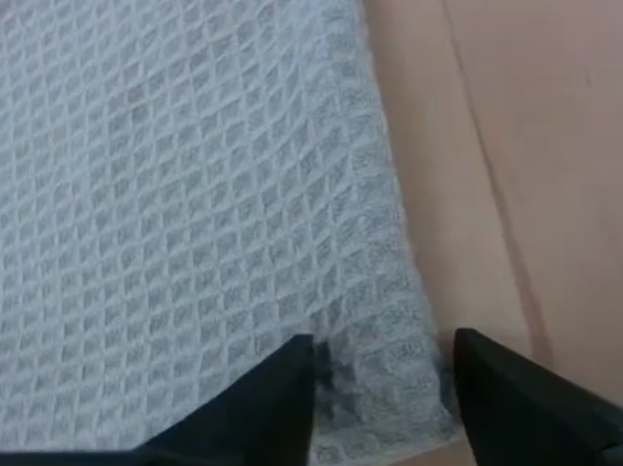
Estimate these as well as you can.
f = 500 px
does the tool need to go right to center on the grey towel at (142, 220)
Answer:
No.
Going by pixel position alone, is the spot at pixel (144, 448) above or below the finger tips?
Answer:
Below.
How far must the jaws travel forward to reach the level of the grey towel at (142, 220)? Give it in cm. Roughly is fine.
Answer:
4 cm.
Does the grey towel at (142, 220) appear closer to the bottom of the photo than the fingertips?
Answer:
No.
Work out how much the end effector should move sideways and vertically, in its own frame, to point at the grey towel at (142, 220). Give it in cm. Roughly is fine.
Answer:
Left by 6 cm and up by 2 cm.
